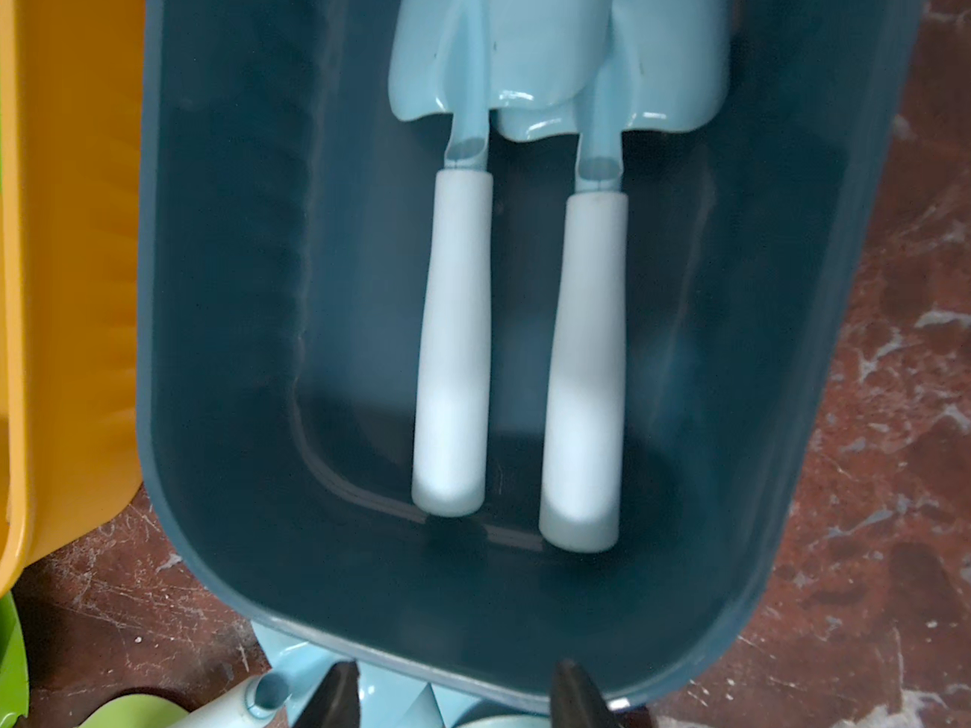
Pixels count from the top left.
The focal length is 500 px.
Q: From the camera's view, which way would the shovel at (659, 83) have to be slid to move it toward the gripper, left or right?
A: left
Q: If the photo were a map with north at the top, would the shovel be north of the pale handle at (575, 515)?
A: yes
